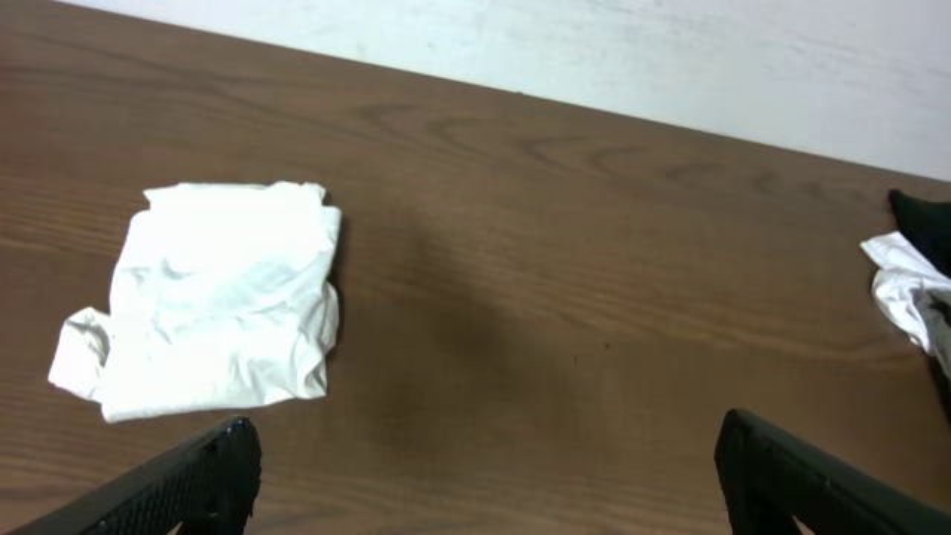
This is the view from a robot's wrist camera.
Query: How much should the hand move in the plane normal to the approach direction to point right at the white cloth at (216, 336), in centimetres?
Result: Move 19.0 centimetres left and 12.5 centimetres down.
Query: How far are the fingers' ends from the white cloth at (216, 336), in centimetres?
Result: Looks like 31.5 centimetres.
